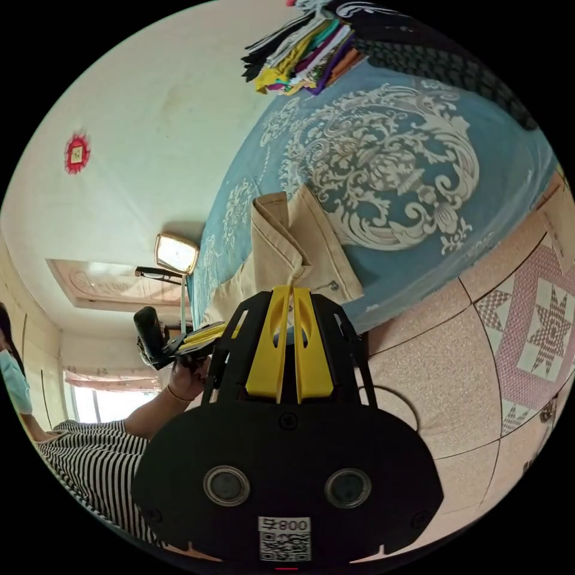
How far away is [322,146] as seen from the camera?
0.813ft

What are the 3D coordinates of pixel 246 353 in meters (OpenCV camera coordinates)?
(-0.018, 0.027, 0.072)

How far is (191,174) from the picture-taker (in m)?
0.737

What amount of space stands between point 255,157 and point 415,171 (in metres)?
0.596

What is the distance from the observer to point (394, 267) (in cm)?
17.5

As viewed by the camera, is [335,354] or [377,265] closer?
[335,354]

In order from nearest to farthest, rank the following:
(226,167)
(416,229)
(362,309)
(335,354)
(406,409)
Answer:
(335,354)
(416,229)
(362,309)
(406,409)
(226,167)

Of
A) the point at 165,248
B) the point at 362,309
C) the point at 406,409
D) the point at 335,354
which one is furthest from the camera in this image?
the point at 165,248

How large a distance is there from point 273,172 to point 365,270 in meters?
0.378

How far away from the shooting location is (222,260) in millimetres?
668

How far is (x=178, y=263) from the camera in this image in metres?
1.230

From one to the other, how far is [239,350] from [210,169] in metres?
1.079

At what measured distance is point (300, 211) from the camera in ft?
0.918

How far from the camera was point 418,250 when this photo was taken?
0.150m

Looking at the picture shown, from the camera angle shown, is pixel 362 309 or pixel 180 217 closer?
pixel 362 309

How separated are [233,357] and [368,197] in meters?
0.222

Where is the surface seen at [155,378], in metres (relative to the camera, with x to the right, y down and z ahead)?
(-2.263, 1.464, 2.163)

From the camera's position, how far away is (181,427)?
0.038 metres

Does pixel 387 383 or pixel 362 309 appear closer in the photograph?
pixel 362 309

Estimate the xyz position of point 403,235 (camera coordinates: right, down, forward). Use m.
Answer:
(0.127, -0.063, 0.153)

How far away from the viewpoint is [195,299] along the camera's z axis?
1140 mm

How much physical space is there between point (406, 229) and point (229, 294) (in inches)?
19.37

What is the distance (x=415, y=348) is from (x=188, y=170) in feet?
4.586
